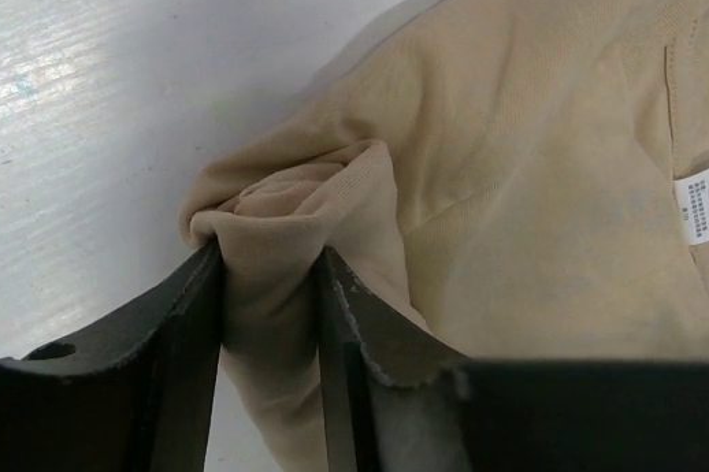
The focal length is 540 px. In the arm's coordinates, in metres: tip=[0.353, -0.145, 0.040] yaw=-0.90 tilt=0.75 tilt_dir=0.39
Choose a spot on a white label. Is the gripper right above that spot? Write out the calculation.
White label: pixel (702, 194)
Going straight down, the gripper lands at: (270, 255)
Offset right in the image ≈ 0.191 m
Offset up in the image ≈ 0.006 m
Image right, in the arm's axes = (cos(yaw), sin(yaw)) = (cos(-0.90), sin(-0.90)) = (0.622, -0.783)
Image up, in the arm's axes = (-sin(yaw), cos(yaw)) = (0.783, 0.622)
Move = offset right × image right + offset up × image up = 0.191 × (0.622, -0.783) + 0.006 × (0.783, 0.622) = (0.123, -0.146) m
Goal = tip + move = (0.353, -0.145) + (0.123, -0.146) = (0.476, -0.291) m
Distance to move = √(0.123² + (-0.146)²) = 0.191 m
Lined up (within 0.02 m)? 0.191 ≥ 0.02, so no
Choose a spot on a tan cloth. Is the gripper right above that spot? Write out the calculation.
Tan cloth: pixel (487, 168)
Going straight down, the gripper lands at: (270, 255)
Offset right in the image ≈ 0.081 m
Offset up in the image ≈ 0.020 m
Image right, in the arm's axes = (cos(yaw), sin(yaw)) = (cos(-0.90), sin(-0.90)) = (0.622, -0.783)
Image up, in the arm's axes = (-sin(yaw), cos(yaw)) = (0.783, 0.622)
Move = offset right × image right + offset up × image up = 0.081 × (0.622, -0.783) + 0.020 × (0.783, 0.622) = (0.066, -0.051) m
Goal = tip + move = (0.353, -0.145) + (0.066, -0.051) = (0.419, -0.196) m
Distance to move = √(0.066² + (-0.051)²) = 0.083 m
Lined up (within 0.02 m)? 0.083 ≥ 0.02, so no
